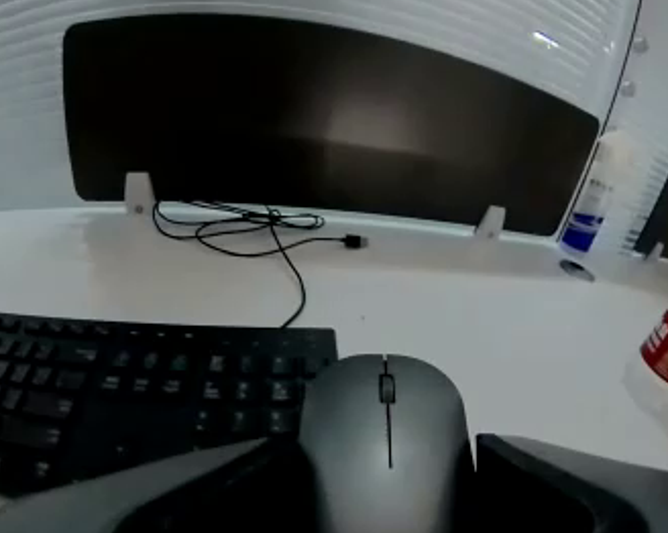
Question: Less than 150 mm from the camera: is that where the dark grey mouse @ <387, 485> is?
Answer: yes

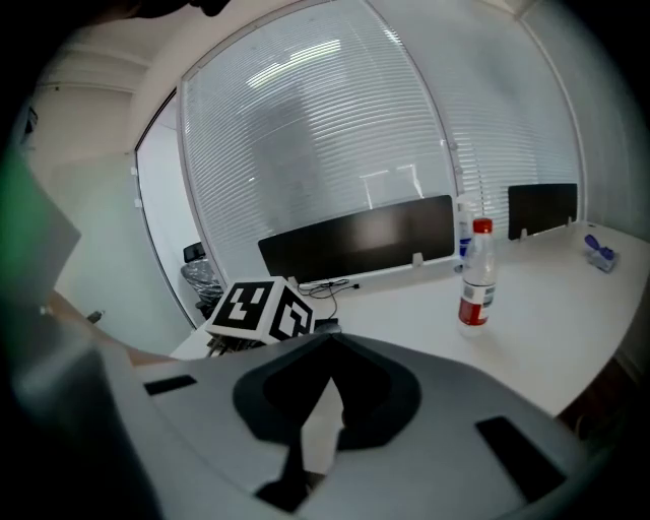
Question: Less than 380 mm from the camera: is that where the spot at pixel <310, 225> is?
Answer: no

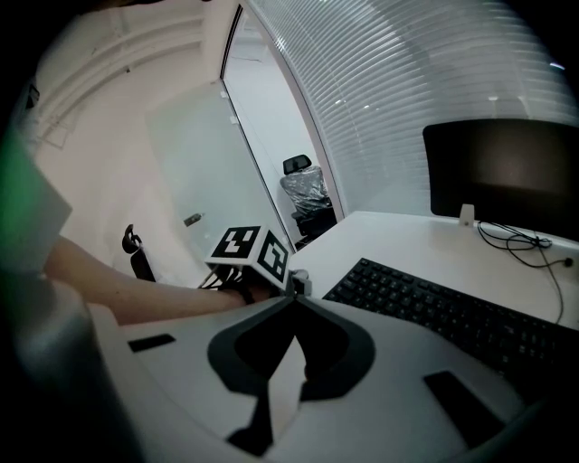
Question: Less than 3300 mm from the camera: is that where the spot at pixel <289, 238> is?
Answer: yes

